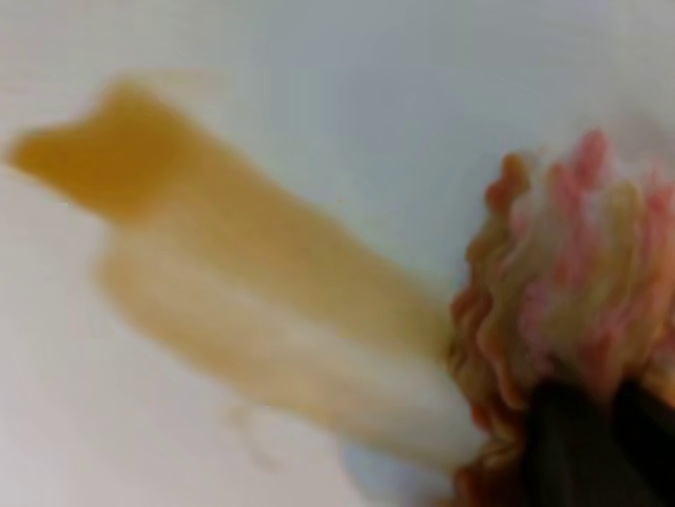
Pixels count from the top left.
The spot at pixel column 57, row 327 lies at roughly 12.2 centimetres from the camera.
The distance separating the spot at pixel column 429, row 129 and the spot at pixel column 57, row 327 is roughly 7.8 centimetres.
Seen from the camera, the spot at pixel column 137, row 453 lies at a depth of 12.1 centimetres.
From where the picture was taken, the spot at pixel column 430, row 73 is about 11.2 centimetres away.
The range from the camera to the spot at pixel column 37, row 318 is 11.9 centimetres.
